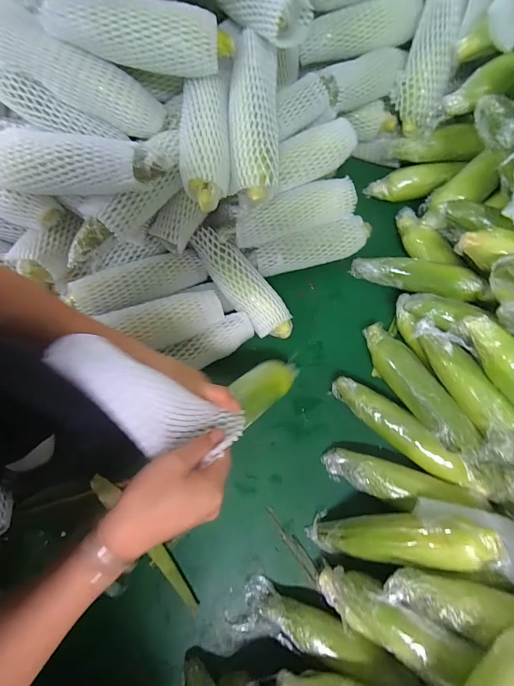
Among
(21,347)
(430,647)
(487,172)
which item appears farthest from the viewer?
(487,172)

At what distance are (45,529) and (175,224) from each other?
492 millimetres

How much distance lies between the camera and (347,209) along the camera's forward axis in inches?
21.72

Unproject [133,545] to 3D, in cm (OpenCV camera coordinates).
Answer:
(-10.0, 16.3, 28.4)

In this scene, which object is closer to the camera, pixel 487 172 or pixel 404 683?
pixel 404 683

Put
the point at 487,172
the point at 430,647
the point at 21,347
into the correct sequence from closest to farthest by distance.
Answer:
the point at 430,647 → the point at 21,347 → the point at 487,172

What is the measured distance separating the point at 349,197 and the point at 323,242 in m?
0.083

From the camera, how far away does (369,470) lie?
1.565 ft

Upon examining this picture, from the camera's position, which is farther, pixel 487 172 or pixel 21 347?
pixel 487 172

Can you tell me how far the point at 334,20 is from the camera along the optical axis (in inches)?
20.56

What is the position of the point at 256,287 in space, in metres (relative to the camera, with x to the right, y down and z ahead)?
(0.000, -0.089, 0.526)

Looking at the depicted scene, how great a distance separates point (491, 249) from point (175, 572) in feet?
2.047

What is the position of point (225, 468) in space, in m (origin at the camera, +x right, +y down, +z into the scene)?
(-0.030, 0.119, 0.329)

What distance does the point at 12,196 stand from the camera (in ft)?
1.466

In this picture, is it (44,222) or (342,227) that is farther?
(342,227)

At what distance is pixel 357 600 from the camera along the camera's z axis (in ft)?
1.310

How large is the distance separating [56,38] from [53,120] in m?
0.095

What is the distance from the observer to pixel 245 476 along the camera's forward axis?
51.8 centimetres

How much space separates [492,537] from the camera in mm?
378

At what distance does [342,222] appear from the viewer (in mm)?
559

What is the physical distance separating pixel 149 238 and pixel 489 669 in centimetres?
63.4

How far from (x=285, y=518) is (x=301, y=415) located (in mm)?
148

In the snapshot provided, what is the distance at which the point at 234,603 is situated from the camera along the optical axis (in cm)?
47.3
